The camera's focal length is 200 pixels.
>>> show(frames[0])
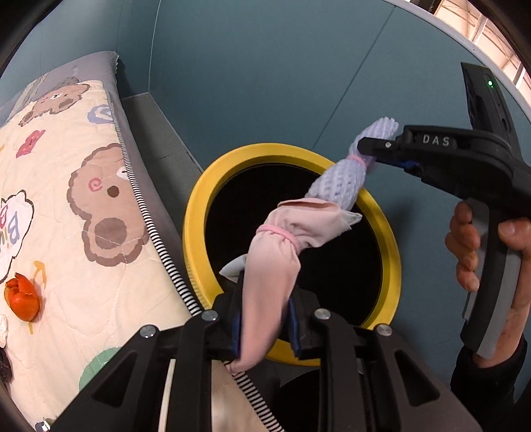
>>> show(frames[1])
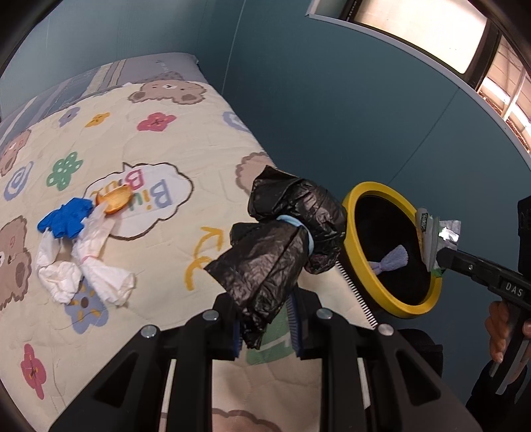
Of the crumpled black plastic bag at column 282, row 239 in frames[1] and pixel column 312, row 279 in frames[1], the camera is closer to the crumpled black plastic bag at column 282, row 239 in frames[1].
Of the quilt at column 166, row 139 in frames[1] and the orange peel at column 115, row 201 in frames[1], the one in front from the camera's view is the orange peel.
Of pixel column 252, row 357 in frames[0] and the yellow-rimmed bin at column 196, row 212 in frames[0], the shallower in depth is pixel column 252, row 357 in frames[0].
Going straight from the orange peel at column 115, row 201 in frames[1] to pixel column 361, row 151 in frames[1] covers 25.9 in.
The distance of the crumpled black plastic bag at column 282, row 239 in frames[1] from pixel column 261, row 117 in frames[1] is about 44.4 in.
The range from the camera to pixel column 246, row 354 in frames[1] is 7.2 in.
